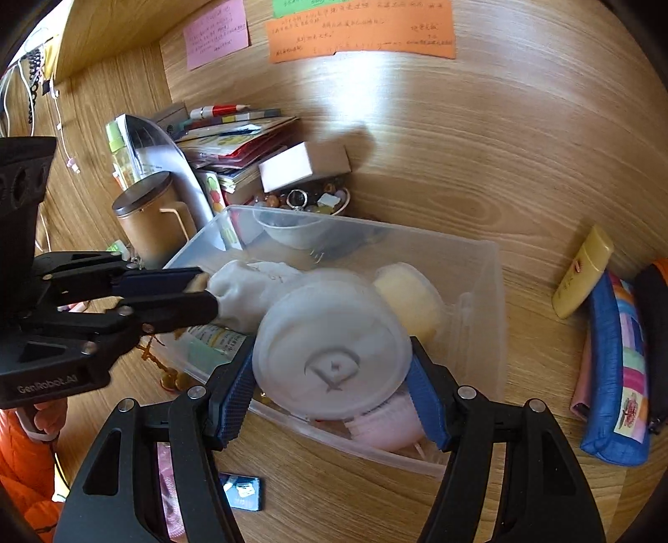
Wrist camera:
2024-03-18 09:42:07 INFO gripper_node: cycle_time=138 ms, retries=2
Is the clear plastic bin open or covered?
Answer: The clear plastic bin is open at the top.
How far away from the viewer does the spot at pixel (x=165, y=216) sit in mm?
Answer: 254 mm
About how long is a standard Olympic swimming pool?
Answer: A standard Olympic swimming pool is 50 metres long.
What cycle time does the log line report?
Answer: The log line reports a cycle time of 138 ms.
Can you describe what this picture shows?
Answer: A black gripper reaches over a clear plastic bin of containers on a wooden desk, with books, a mug, a yellow tube and pouches around it and paper notes on the wall behind.
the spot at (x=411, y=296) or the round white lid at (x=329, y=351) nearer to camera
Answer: The round white lid
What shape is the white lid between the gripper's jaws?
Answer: The white lid is round.
